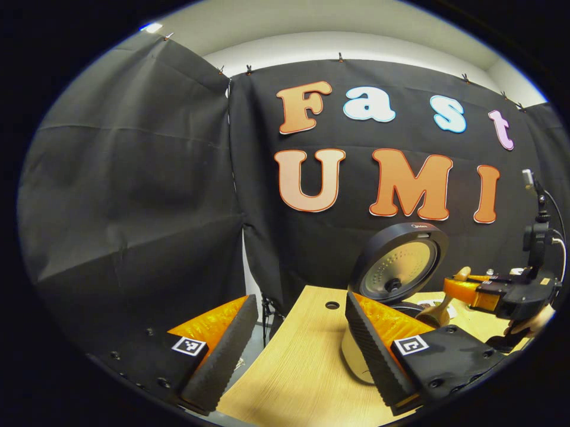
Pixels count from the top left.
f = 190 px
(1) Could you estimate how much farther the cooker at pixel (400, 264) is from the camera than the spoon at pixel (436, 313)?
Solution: 12.8 cm.
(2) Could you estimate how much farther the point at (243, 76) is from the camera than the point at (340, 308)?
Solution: 20.7 cm.
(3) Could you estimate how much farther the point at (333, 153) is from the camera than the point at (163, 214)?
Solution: 19.3 cm.
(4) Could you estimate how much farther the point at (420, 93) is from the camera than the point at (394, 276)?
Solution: 17.2 cm.
